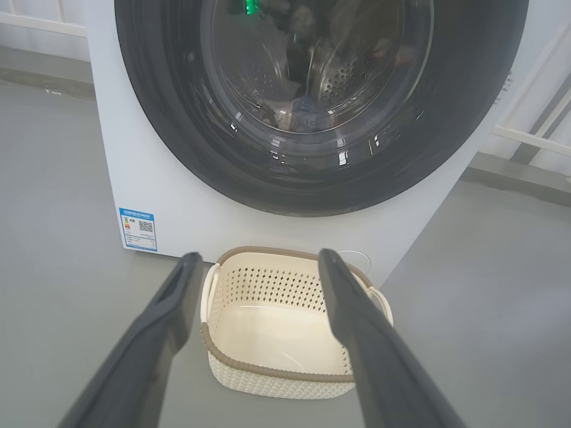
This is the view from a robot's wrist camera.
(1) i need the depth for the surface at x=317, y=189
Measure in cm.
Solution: 48.5 cm
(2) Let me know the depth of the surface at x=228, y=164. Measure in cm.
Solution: 46.0 cm
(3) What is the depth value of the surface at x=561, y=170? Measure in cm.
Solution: 164.3 cm
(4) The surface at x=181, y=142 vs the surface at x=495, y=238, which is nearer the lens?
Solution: the surface at x=181, y=142
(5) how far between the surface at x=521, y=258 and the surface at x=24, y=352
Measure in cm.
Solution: 142.3 cm
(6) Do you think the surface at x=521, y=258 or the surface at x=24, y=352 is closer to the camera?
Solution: the surface at x=24, y=352
